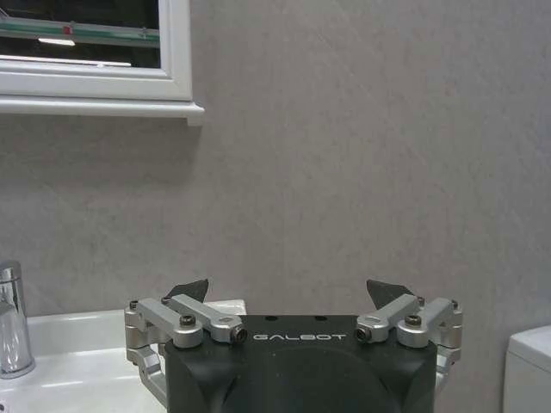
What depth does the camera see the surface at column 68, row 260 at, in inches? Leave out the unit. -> 25.4
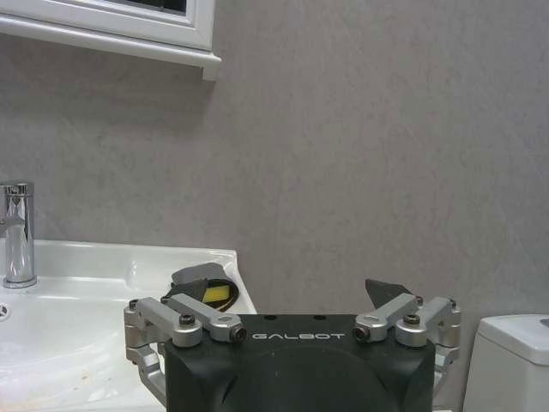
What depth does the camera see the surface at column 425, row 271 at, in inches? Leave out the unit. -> 34.8
